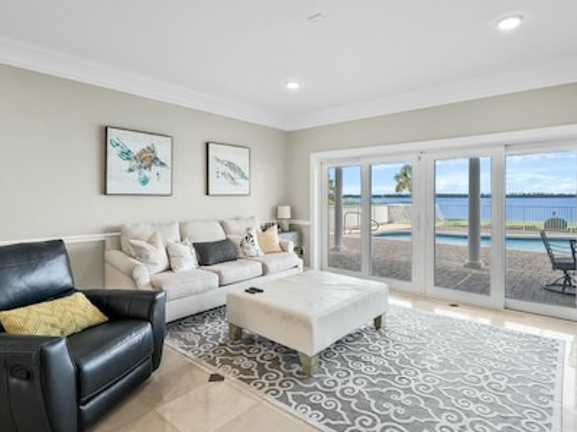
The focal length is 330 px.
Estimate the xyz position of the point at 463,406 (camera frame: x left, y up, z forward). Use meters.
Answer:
(-1.12, -1.21, 2.02)

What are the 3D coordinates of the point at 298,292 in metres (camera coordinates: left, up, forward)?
(-0.11, -0.68, 2.96)

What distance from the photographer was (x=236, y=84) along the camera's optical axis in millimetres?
4175

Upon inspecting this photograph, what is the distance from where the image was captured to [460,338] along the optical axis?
292 cm

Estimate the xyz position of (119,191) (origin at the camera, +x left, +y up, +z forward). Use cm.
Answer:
(192, 30, 397)

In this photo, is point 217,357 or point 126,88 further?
point 126,88

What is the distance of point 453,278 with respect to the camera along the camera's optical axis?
4.10 metres

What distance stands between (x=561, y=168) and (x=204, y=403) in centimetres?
404

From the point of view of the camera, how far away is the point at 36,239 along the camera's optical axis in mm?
3468

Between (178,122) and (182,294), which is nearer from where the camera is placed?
(182,294)

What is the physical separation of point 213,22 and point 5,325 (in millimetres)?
2515

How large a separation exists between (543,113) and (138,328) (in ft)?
14.0

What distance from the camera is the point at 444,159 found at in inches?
158

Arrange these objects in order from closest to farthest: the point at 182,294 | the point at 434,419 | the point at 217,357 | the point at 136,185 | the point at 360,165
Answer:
the point at 434,419
the point at 217,357
the point at 182,294
the point at 136,185
the point at 360,165

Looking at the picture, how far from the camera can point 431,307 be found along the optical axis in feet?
12.5

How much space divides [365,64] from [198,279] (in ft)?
9.54

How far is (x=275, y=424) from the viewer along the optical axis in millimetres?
1990

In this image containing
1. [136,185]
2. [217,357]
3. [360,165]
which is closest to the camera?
[217,357]

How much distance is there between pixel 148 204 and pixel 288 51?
2529 mm

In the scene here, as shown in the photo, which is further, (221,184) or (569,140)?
(221,184)

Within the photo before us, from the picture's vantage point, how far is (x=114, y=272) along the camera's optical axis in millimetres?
3672

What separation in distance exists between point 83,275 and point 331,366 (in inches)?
112

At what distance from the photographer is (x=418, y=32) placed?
2.64m
